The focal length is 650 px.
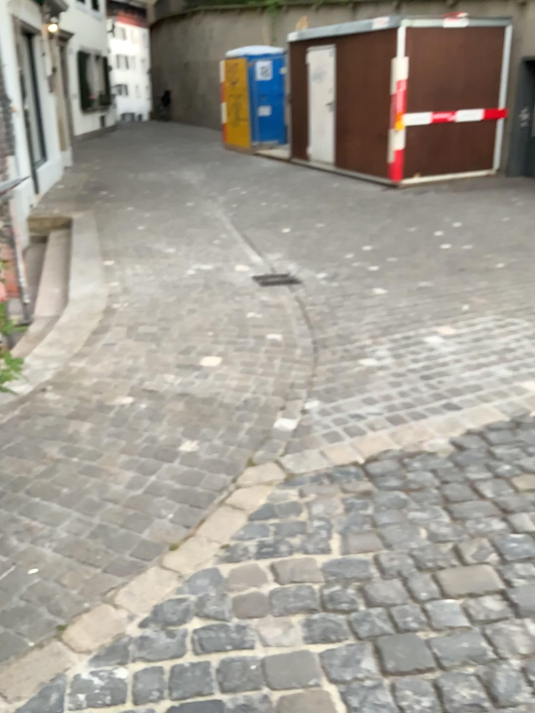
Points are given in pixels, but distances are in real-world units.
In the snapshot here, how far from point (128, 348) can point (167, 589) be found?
7.22 feet

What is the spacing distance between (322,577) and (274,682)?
46 centimetres

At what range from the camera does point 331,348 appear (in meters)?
4.14

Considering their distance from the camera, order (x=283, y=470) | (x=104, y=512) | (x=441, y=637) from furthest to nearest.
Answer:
(x=283, y=470) → (x=104, y=512) → (x=441, y=637)

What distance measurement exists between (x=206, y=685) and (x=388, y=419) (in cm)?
177

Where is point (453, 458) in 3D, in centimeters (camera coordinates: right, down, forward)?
(84, 46, 289)

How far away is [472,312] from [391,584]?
296 cm

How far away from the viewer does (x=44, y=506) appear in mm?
2529

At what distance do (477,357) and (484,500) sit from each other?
1.53m

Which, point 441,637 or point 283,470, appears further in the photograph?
point 283,470

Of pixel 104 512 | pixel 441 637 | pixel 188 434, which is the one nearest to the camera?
pixel 441 637

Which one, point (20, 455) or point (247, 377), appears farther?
point (247, 377)

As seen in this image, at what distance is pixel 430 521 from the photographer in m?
2.47

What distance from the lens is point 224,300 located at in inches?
195

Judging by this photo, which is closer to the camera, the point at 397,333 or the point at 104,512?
the point at 104,512

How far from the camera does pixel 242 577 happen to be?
2185 mm

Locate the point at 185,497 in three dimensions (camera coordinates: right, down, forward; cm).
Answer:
(-33, 57, 263)

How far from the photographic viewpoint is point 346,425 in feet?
10.6

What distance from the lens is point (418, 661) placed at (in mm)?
1854

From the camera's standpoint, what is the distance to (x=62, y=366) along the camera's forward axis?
3.85 metres

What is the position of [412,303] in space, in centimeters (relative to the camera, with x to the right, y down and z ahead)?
(110, -41, 491)

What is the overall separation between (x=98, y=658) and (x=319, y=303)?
11.3 feet

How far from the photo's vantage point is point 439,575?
2182 mm
